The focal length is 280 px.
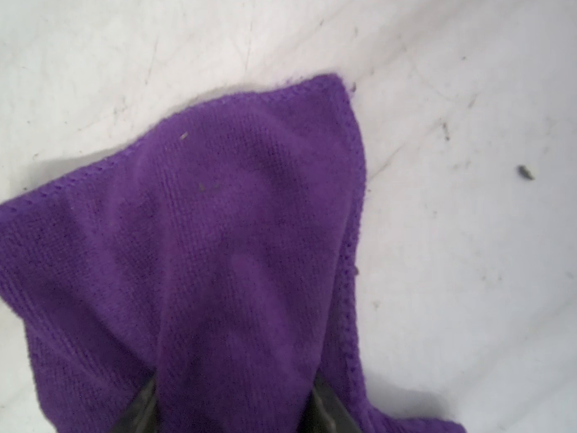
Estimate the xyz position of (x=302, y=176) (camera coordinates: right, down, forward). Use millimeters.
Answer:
(3, -10, 80)

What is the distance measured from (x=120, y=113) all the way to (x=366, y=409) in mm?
117

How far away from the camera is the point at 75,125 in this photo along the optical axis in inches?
3.26

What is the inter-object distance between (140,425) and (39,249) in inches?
2.11

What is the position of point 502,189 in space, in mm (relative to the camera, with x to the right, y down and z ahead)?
(68, -8, 106)

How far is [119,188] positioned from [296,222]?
5.3cm

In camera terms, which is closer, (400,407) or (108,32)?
(108,32)

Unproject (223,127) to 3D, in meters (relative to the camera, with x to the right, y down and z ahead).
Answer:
(-0.019, -0.023, 0.078)

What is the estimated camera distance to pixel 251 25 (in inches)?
3.56

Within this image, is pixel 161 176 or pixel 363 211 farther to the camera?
pixel 363 211

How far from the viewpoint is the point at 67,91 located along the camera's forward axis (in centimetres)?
8.2

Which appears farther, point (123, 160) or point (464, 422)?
point (464, 422)

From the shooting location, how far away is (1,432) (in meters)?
0.083

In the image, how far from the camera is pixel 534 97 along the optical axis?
0.348ft

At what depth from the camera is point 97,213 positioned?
0.075 m

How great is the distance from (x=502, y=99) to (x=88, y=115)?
13.5 cm

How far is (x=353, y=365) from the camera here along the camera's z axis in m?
0.087

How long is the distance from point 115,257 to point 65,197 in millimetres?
23

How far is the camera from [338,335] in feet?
0.282

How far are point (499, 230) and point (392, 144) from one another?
0.145 ft

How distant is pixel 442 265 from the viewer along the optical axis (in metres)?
0.104
